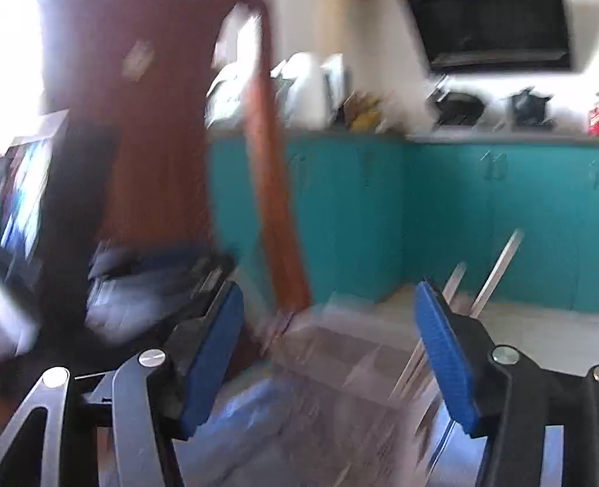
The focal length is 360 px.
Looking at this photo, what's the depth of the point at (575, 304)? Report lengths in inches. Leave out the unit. 46.7
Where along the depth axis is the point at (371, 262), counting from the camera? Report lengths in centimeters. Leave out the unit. 149.7
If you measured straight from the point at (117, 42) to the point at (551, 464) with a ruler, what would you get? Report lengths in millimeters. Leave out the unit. 606
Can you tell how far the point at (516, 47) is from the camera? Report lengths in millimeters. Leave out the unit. 1380
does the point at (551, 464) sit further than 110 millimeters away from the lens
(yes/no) yes
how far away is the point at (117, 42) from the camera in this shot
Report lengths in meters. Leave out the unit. 0.286
